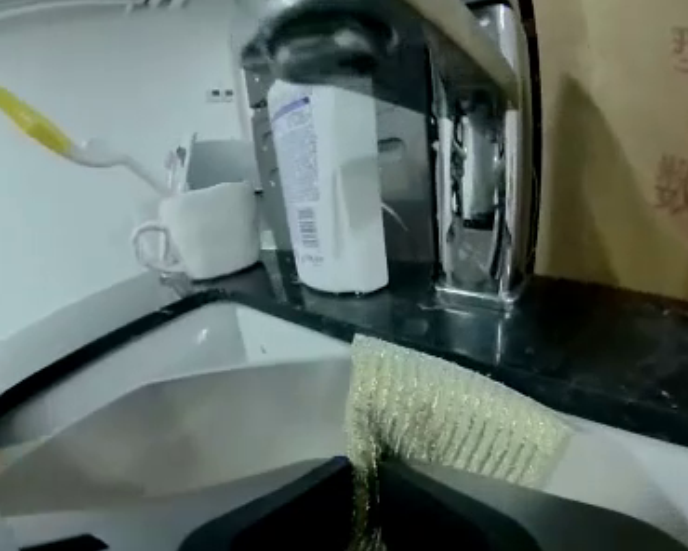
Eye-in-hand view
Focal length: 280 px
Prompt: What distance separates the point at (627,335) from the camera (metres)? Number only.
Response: 0.089

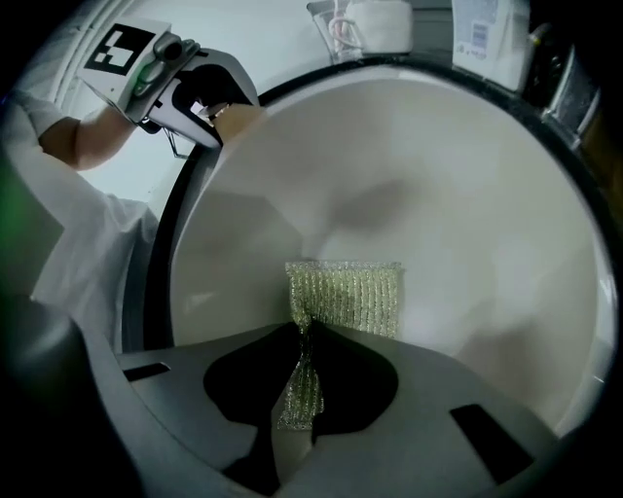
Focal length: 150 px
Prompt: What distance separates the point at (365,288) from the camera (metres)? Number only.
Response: 0.118

